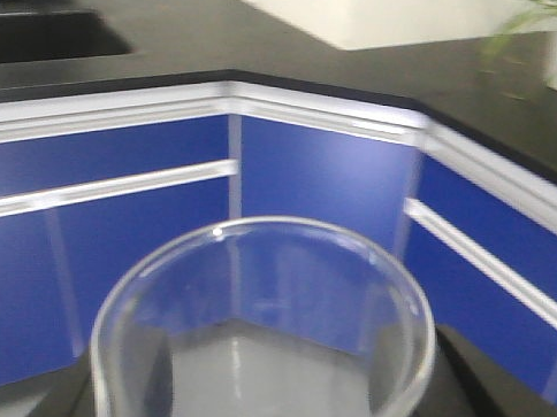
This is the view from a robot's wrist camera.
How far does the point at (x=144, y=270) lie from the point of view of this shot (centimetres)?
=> 11.0
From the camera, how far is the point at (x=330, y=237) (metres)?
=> 0.116
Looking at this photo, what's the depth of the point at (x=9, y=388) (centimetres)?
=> 131.8
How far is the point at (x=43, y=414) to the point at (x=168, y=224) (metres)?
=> 1.189
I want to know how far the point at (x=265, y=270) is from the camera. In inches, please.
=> 4.8
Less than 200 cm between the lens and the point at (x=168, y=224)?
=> Yes
